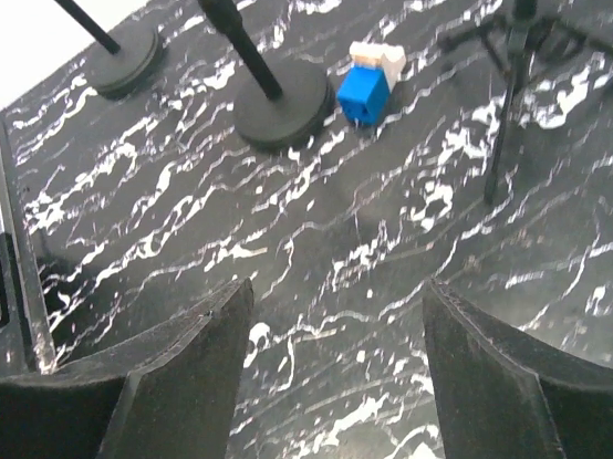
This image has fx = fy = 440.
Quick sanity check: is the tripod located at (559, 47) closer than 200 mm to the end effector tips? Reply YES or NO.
NO
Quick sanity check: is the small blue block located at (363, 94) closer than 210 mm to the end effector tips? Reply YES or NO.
NO
